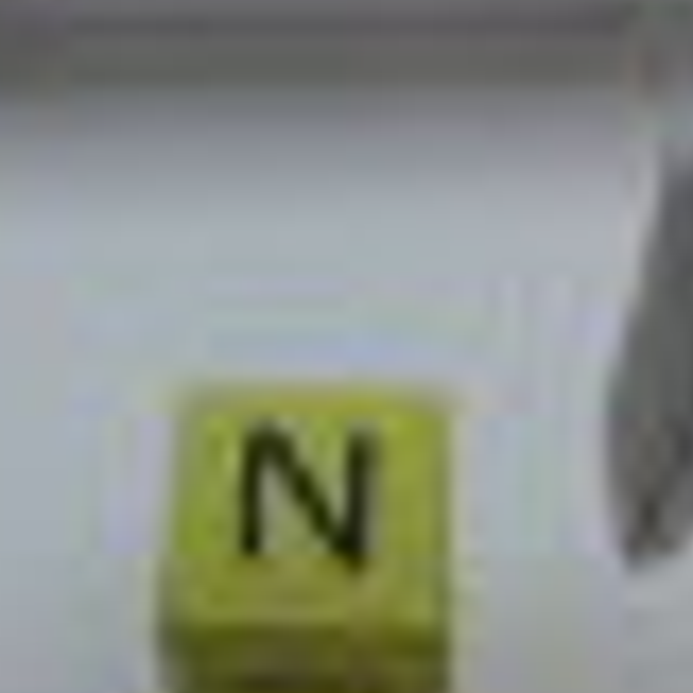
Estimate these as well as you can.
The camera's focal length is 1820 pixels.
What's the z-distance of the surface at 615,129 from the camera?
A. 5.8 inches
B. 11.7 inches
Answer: B.
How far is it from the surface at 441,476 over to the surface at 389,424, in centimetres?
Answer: 1.0 centimetres.
